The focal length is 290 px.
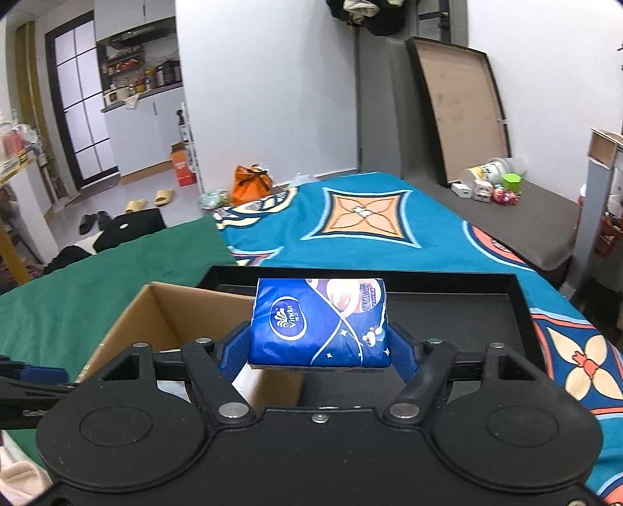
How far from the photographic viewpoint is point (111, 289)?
0.405 metres

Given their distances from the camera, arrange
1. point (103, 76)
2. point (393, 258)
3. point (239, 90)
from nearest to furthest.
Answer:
1. point (393, 258)
2. point (239, 90)
3. point (103, 76)

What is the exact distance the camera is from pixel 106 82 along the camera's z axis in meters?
1.829

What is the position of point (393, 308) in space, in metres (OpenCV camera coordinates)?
(0.086, 0.061, 0.331)

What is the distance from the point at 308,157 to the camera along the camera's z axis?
1.573 meters

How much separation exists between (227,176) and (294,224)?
3.854ft

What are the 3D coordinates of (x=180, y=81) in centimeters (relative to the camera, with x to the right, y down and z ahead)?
(-123.1, -153.6, 200.6)

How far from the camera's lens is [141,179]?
85.62 inches

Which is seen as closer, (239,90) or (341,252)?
(341,252)

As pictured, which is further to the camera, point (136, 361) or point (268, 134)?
point (268, 134)

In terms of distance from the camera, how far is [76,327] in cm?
33.4

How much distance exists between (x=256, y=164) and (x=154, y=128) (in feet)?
4.691

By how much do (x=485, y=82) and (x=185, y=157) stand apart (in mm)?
1837

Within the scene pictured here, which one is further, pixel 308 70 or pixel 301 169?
pixel 301 169

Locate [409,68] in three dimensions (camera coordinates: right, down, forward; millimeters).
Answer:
(226, -473, 597)

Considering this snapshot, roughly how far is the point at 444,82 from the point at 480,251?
53.5 cm

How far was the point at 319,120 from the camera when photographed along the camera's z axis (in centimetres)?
147.1

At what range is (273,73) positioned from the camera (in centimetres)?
123.8

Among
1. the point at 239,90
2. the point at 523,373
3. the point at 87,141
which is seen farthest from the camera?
the point at 87,141

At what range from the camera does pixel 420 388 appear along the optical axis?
65 mm

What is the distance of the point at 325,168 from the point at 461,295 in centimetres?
144.5

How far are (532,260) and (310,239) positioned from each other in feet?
1.260

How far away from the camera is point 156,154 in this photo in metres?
2.150
